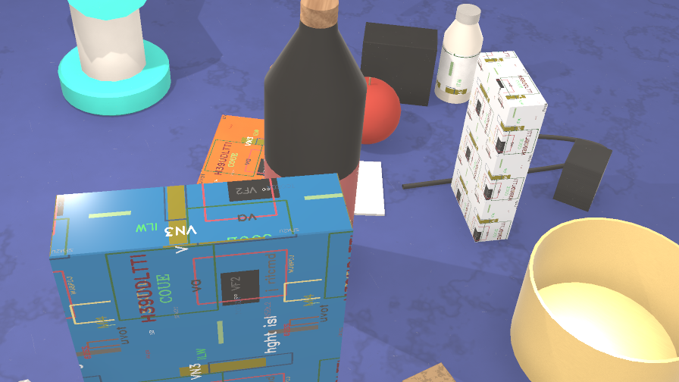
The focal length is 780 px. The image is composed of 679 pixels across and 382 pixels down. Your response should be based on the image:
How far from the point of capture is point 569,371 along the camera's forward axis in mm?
683

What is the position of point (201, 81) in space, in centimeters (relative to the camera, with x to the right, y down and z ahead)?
(-18.7, -14.8, 105.4)

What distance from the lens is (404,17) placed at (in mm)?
1212

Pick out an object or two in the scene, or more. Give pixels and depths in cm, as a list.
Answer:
- bottle (459, 56): 100.2 cm
- box (496, 144): 77.6 cm
- block (582, 174): 88.2 cm

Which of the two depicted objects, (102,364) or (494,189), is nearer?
(102,364)

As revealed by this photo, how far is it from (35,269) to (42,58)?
391mm

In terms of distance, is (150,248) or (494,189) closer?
(150,248)

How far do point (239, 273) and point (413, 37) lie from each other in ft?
1.94

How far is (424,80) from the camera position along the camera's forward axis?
3.331 ft

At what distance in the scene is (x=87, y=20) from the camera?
36.40 inches

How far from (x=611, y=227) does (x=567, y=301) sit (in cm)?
9.1

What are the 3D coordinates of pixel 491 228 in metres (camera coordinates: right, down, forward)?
(0.166, 0.041, 0.851)

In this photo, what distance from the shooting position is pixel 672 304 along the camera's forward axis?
767mm

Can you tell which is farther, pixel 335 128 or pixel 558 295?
pixel 558 295

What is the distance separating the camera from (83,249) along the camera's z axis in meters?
0.45

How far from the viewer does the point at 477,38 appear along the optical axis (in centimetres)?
99.4

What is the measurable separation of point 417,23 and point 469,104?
395 mm

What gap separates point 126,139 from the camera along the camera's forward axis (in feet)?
3.13
